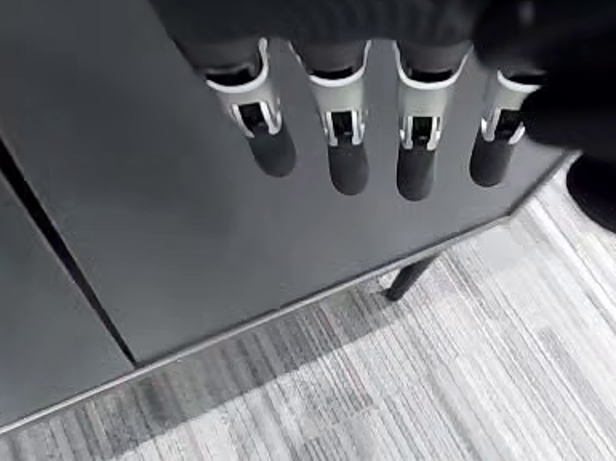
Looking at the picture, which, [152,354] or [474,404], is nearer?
[152,354]

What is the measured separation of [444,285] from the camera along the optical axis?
74.9 cm

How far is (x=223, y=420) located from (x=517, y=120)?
0.582m

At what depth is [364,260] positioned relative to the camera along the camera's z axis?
477 millimetres

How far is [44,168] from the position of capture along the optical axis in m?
0.242

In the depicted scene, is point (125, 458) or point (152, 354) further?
point (125, 458)

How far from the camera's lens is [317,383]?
0.660 m

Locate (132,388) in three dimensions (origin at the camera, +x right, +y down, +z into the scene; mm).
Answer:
(-208, 191, 639)

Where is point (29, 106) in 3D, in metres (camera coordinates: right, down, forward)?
(-0.103, -0.046, 0.215)

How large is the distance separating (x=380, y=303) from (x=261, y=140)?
0.602 m

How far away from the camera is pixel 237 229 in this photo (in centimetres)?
34.1

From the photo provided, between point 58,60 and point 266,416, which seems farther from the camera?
point 266,416

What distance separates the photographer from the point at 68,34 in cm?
19.8

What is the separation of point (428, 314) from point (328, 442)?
0.231 meters

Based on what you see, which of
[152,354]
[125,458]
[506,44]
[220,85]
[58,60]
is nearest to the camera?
[506,44]

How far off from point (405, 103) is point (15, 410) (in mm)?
414

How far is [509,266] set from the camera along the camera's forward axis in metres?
0.777

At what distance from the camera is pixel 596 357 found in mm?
709

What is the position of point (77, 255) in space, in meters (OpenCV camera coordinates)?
(-0.122, 0.014, 0.296)

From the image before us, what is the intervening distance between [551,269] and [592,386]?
0.197 metres

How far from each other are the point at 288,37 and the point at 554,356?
760mm

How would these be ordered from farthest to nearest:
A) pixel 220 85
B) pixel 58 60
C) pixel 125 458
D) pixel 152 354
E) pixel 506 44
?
pixel 125 458, pixel 152 354, pixel 58 60, pixel 220 85, pixel 506 44

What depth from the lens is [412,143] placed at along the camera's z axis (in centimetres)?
15.3
